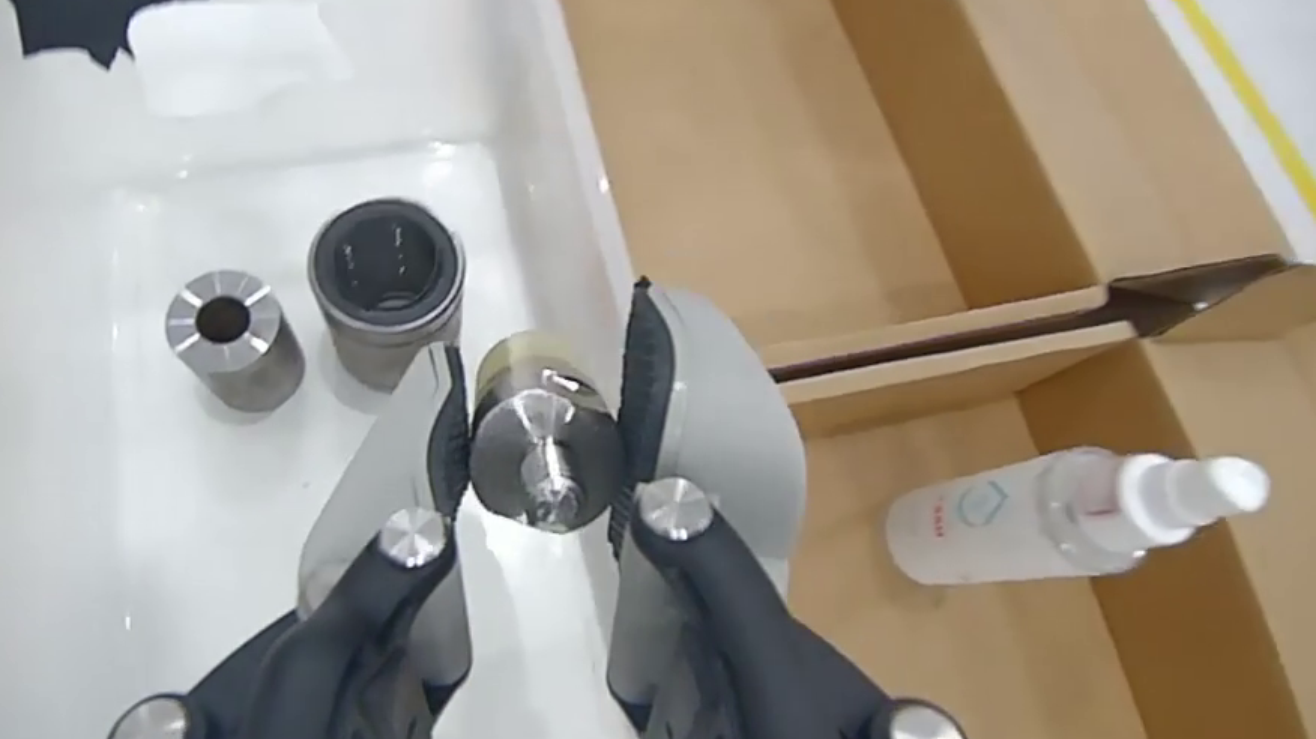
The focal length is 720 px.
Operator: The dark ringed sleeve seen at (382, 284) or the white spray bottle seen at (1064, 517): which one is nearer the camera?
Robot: The white spray bottle
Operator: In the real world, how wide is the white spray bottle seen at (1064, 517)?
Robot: Approximately 0.040 m
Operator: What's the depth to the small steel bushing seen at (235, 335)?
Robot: Approximately 0.257 m
